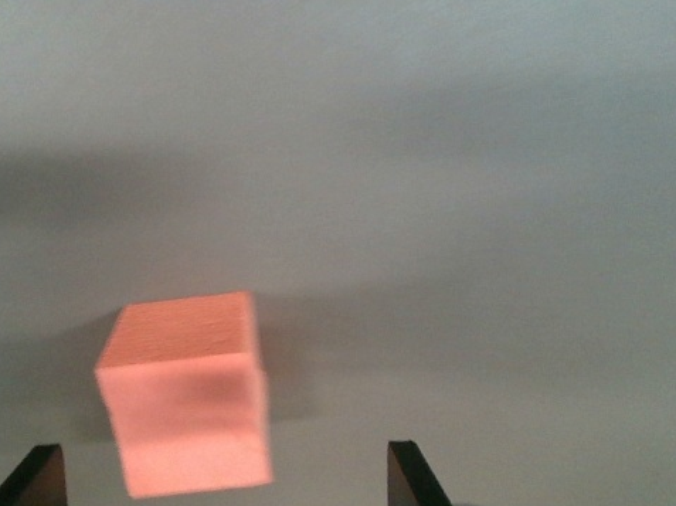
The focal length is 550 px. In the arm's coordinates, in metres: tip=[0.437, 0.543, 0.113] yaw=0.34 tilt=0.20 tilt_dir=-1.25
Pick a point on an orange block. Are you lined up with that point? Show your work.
Orange block: pixel (186, 393)
Where the gripper would land: (232, 378)
Offset right in the picture ~ -0.018 m
Offset up in the picture ~ -0.006 m
Picture right, in the arm's axes = (cos(yaw), sin(yaw)) = (cos(0.34), sin(0.34)) = (0.943, 0.333)
Picture up, in the arm's axes = (-sin(yaw), cos(yaw)) = (-0.333, 0.943)
Move = offset right * picture right + offset up * picture up = -0.018 * (0.943, 0.333) + (-0.006) * (-0.333, 0.943) = (-0.015, -0.012) m
New position = tip + move = (0.437, 0.543) + (-0.015, -0.012) = (0.422, 0.531) m
Distance to move = sqrt((-0.015)**2 + (-0.012)**2) = 0.019 m
Lined up (within 0.02 m)? 0.019 < 0.02, so yes
